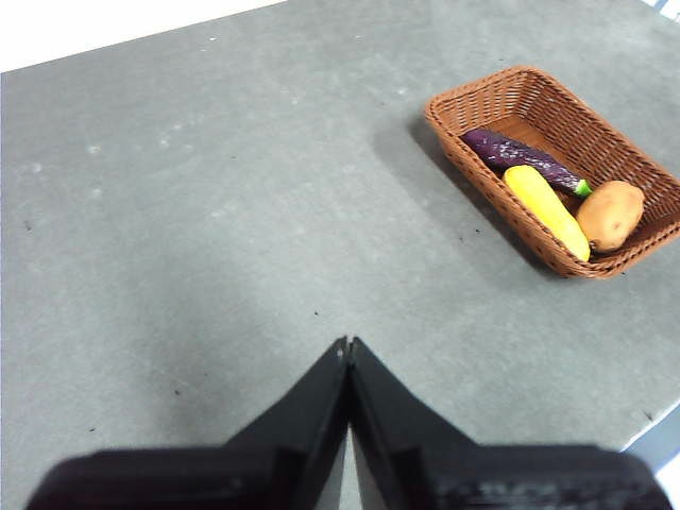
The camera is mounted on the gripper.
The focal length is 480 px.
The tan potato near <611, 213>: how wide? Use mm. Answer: About 77 mm across.
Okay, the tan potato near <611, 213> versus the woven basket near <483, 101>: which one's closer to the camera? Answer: The tan potato is closer.
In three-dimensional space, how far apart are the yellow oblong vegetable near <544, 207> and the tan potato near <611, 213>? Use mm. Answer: The distance is about 69 mm.
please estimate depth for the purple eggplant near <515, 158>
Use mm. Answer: Close to 570 mm.
